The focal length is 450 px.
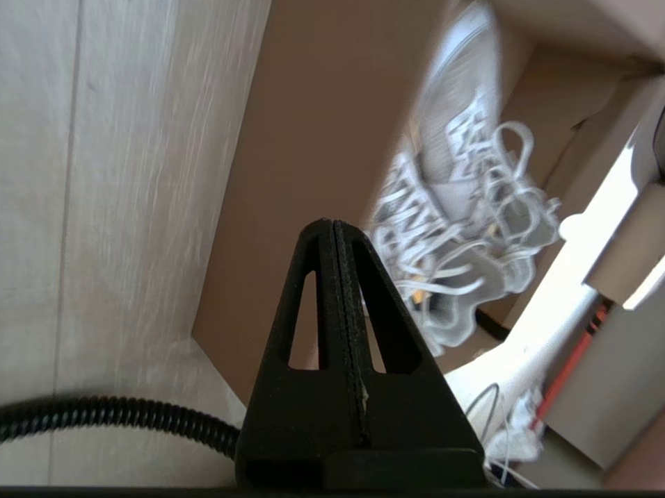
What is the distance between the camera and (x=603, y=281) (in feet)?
3.846

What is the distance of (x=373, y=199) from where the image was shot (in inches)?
8.88

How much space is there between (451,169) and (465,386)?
791mm

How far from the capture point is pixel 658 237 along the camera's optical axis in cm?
106.0

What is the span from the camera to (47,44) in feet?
0.653

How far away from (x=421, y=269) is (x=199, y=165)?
0.642 feet

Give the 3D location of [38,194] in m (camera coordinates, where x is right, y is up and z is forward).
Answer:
(-0.159, 0.029, 0.230)

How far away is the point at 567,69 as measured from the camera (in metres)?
0.463

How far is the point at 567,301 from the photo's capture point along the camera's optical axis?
1.261 m

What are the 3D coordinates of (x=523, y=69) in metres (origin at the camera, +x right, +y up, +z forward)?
(0.194, 0.185, 0.485)

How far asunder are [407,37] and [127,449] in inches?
15.54

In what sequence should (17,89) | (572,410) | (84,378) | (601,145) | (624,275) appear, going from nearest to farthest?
(17,89), (84,378), (601,145), (624,275), (572,410)

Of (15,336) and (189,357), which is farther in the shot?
(189,357)

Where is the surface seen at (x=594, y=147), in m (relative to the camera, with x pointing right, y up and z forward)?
(0.247, 0.097, 0.452)

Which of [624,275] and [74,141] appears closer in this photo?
[74,141]

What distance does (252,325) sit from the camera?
30.3 cm

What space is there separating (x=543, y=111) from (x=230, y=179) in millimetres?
346

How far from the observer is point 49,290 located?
261 millimetres

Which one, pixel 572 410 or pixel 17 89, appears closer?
pixel 17 89

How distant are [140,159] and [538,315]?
1089 millimetres

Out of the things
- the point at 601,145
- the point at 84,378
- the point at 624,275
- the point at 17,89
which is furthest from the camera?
the point at 624,275

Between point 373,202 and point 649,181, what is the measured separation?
3.508 feet

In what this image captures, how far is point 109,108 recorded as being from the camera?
232 mm
